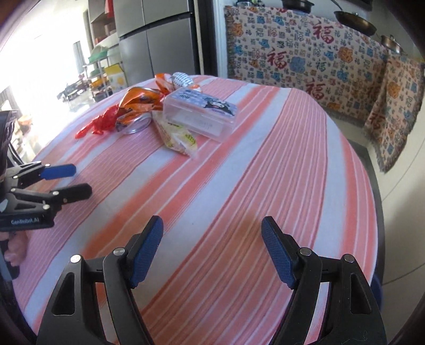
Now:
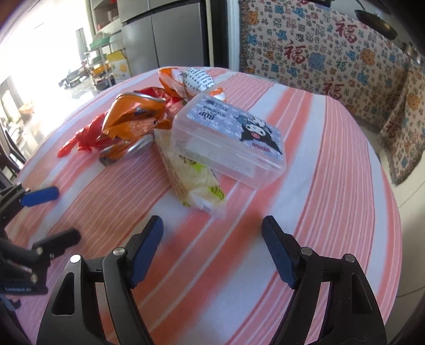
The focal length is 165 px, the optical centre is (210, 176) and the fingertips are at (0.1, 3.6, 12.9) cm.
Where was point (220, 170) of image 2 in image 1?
[195, 130]
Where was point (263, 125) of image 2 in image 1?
[224, 103]
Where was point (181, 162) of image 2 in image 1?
[169, 125]
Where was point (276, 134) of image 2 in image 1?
[233, 108]
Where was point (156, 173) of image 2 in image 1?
[154, 139]
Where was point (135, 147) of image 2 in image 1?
[139, 118]
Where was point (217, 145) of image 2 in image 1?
[190, 110]
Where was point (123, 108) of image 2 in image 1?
[132, 95]
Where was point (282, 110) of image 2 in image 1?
[249, 100]
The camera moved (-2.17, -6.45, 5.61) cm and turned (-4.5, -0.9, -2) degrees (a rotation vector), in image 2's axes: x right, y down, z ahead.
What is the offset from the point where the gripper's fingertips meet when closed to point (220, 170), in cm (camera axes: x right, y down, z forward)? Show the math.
Same point in image 1: (195, 130)
Lens distortion: small
Corrected for the turn = (195, 130) rotated by (4.5, 0.9, 2) degrees = (199, 115)
Shift in y = 115 − 170 = -55 px
Pixels from centre = 115 − 176 = -61 px
Depth = (focal length × move down − pixels from centre × move ahead) ÷ shift = (165 × (-6.45) − (-61) × 5.61) ÷ (-55) = (-1064.25 − (-342.21)) ÷ (-55) = -722.04 ÷ (-55) = 13.1 cm
Right of the camera = (x − centre x) × depth ÷ focal length = (220 − 210) × 13.1 ÷ 165 = 0.8 cm
Down from the camera = (y − centre y) × depth ÷ focal length = (170 − 176) × 13.1 ÷ 165 = -0.5 cm
From the fingertips = (right, down, depth) − fingertips = (0.8, -0.5, 13.1) − (0.1, 3.6, 12.9) = (0.7, -4.1, 0.2) cm
Between the fingers? no
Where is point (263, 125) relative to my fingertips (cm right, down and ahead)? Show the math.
Same point in image 1: (224, 103)
Lens distortion: too large to triangulate
Estimated depth ≈ 13.1 cm
Right of the camera ≈ 4.5 cm
Down from the camera ≈ -4.3 cm
From the fingertips = (right, down, depth) − fingertips = (4.5, -4.3, 13.1) − (0.1, 3.6, 12.9) = (4.4, -7.9, 0.2) cm
Between the fingers? no
